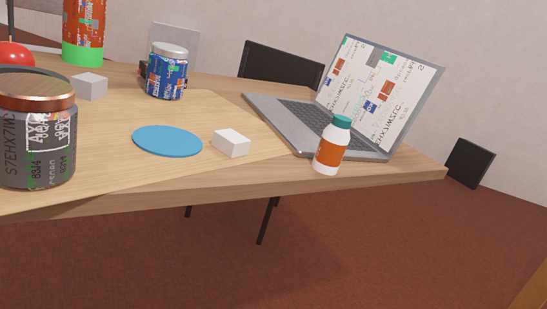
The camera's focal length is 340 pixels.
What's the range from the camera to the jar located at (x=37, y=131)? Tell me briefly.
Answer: Maybe 0.299 metres.
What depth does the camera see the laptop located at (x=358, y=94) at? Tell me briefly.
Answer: 0.765 metres, roughly.
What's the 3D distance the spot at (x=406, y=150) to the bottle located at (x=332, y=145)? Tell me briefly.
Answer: Around 0.333 metres, point to point.
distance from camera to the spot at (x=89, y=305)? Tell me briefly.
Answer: That's 1.138 metres.
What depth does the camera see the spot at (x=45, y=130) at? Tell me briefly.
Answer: It's roughly 0.303 metres from the lens.
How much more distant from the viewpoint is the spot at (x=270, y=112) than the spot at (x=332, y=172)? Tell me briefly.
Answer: Looks like 0.178 metres.
